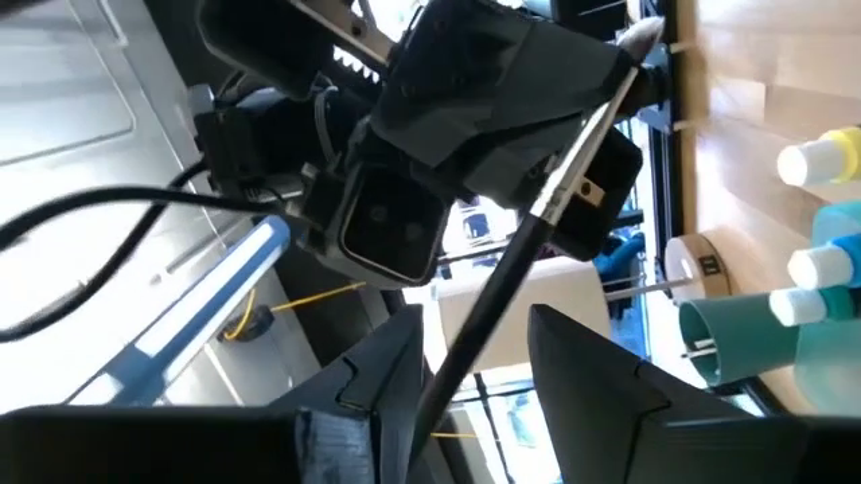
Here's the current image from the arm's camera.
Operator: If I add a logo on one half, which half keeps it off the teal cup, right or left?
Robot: Left
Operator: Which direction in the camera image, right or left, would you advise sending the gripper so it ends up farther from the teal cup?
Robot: Left
